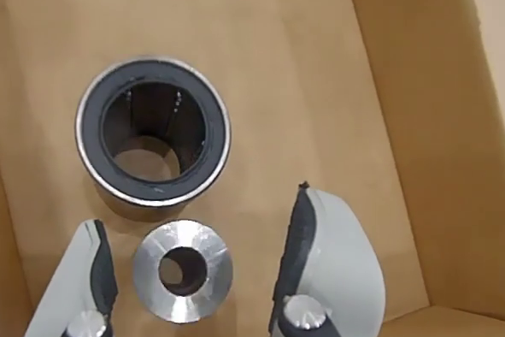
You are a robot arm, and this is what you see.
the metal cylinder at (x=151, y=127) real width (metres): 0.050
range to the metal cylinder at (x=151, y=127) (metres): 0.180
